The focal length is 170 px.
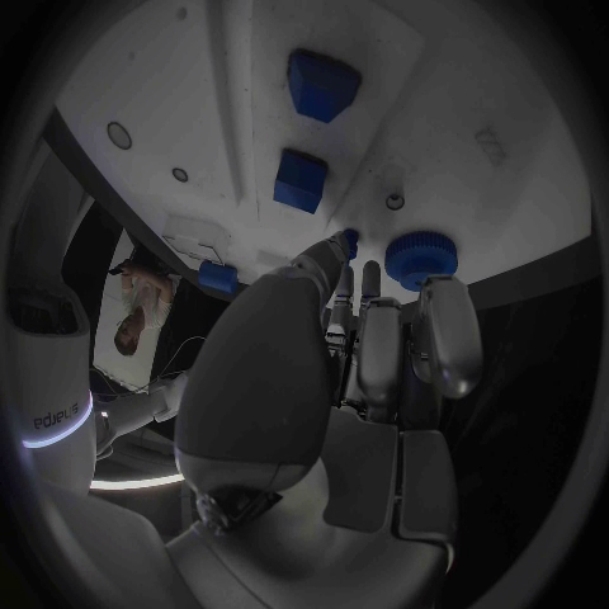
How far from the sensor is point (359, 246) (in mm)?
144

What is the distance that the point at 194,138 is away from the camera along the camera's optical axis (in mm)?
62

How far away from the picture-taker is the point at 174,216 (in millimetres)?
144

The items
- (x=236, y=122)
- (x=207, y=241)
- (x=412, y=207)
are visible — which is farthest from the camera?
(x=207, y=241)

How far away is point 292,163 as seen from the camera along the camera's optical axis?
6.8 centimetres

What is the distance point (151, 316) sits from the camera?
945 mm

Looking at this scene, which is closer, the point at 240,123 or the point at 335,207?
the point at 240,123

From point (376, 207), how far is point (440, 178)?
0.044 meters

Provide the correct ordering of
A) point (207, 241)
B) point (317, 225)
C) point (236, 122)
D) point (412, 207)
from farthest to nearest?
point (207, 241) → point (317, 225) → point (412, 207) → point (236, 122)

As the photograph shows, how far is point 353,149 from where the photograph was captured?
0.062 metres

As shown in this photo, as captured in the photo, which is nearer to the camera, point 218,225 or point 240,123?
point 240,123

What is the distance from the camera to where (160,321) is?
1.010 meters

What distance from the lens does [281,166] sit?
67mm

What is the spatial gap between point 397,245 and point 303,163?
87mm

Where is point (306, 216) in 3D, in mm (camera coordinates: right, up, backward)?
(0, 49, -111)

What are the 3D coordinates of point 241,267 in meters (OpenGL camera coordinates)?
(-0.099, 0.047, -0.248)

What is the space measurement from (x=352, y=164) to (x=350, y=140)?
11mm

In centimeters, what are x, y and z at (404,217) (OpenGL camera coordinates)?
(6.5, 4.7, -9.8)

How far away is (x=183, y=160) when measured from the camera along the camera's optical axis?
74 mm

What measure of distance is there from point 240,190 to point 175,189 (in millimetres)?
55

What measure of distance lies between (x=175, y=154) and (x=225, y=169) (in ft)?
0.111

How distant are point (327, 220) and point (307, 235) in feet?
0.088

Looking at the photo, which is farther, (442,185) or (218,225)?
(218,225)
